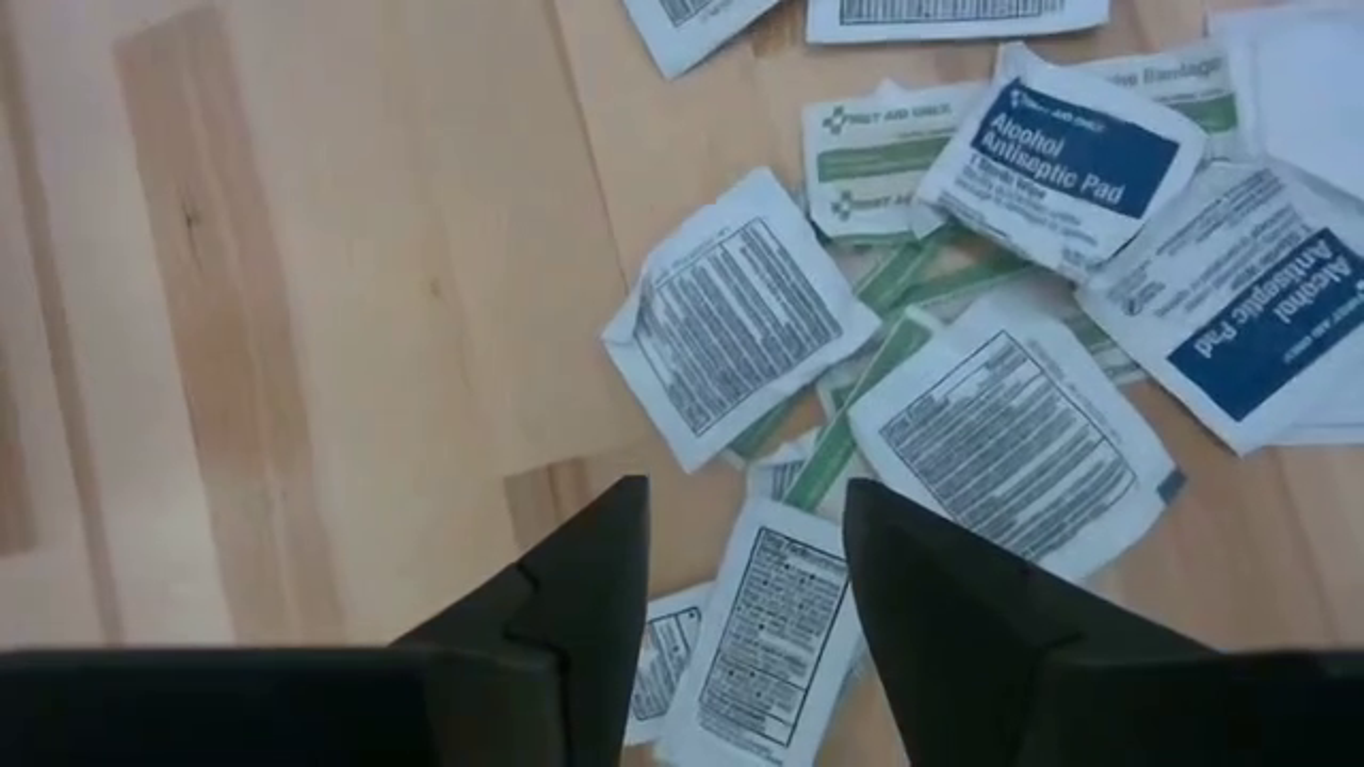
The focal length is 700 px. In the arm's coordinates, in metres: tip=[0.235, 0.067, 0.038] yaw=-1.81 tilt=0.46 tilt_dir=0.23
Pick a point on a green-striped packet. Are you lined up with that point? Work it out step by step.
Green-striped packet: at (836, 446)
Spot straight below the gripper: (778, 476)
Error right in the picture ≈ 0.013 m
Error up in the picture ≈ 0.007 m
Picture right, in the arm's axes = (cos(yaw), sin(yaw)) = (cos(-1.81), sin(-1.81)) = (-0.237, -0.972)
Picture up, in the arm's axes = (-sin(yaw), cos(yaw)) = (0.972, -0.237)
Move = error right · picture right + error up · picture up = 0.013 · (-0.237, -0.972) + 0.007 · (0.972, -0.237) = (0.004, -0.014) m
Goal = tip + move = (0.235, 0.067) + (0.004, -0.014) = (0.239, 0.053) m
Length of the move = √(0.004² + (-0.014)²) = 0.015 m
Lined up (within 0.02 m)? 0.015 < 0.02, so yes
